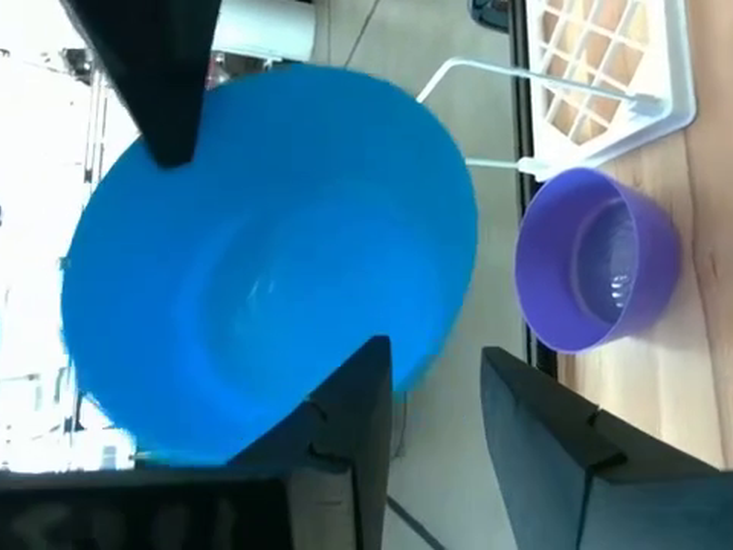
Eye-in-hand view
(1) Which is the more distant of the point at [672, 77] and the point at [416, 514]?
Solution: The point at [416, 514]
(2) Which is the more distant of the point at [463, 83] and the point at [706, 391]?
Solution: The point at [463, 83]
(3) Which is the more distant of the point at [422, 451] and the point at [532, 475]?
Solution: The point at [422, 451]
